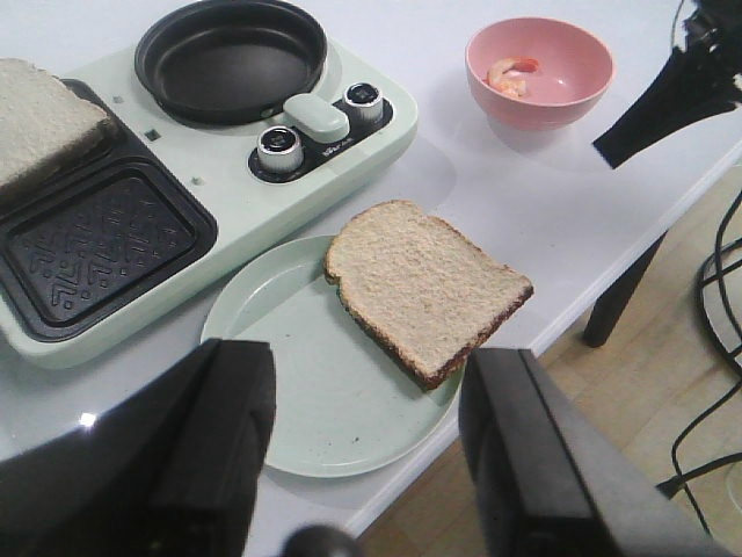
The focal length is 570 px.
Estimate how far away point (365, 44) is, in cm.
63.8
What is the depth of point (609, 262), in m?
0.462
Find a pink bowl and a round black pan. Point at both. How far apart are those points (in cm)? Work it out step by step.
Pink bowl: pixel (573, 76), depth ≈ 56.2 cm
Round black pan: pixel (220, 60), depth ≈ 52.9 cm
Offset in the image plane ≈ 33.8 cm
Depth offset = 56.2 − 52.9 = 3.3 cm
Total distance = √(offset in the image plane² + depth offset²) = √(33.8² + 3.3²) = 34.0 cm
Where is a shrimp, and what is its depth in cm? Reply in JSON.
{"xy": [514, 86], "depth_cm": 56.7}
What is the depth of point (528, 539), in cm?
7.2
